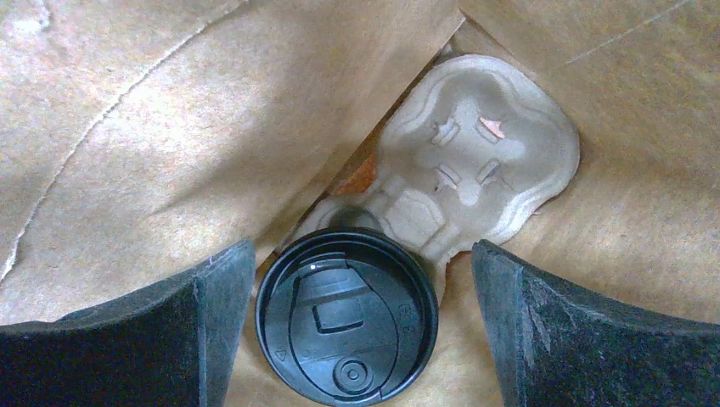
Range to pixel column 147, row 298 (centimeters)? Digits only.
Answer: 8.6
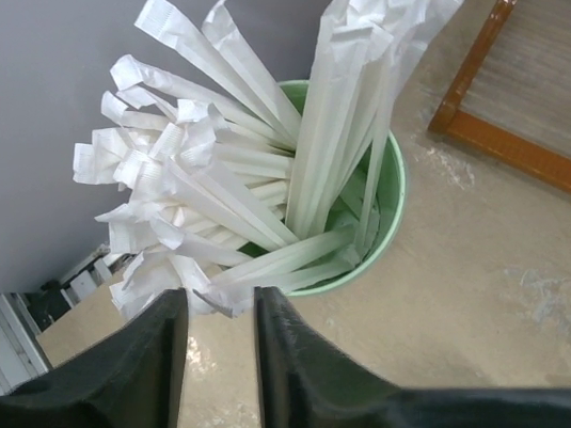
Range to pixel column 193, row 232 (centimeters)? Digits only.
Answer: 18.3
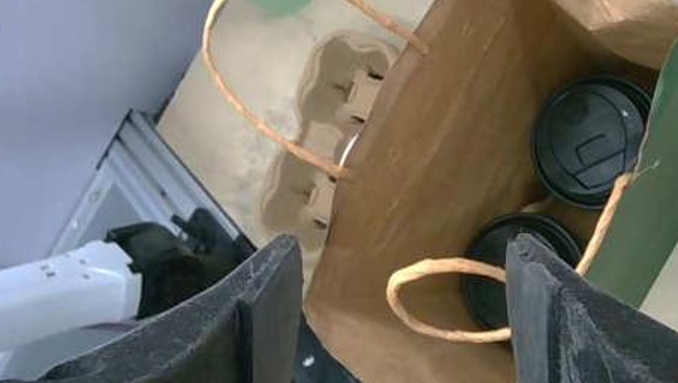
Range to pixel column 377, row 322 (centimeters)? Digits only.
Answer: 35.4
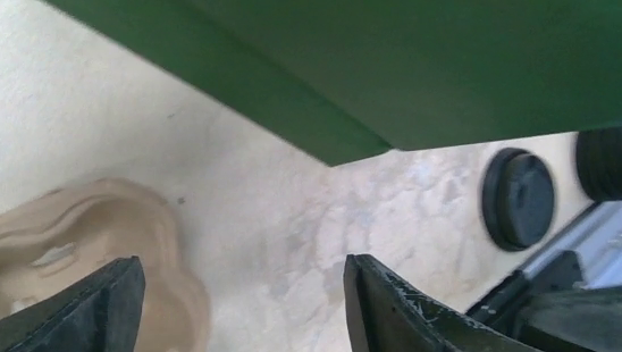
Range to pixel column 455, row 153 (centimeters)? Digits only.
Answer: 40.2
